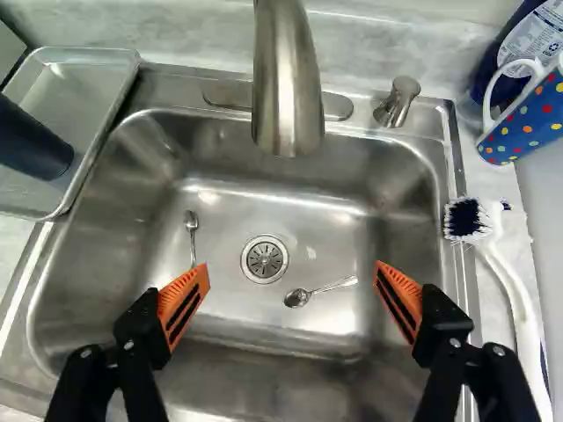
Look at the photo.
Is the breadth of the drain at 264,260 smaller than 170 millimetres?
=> yep
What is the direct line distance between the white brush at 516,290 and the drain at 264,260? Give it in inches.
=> 16.9
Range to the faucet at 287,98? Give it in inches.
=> 5.0
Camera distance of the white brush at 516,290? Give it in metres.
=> 0.256
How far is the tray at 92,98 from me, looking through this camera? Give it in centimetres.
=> 36.5
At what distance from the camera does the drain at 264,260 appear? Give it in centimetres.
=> 50.9
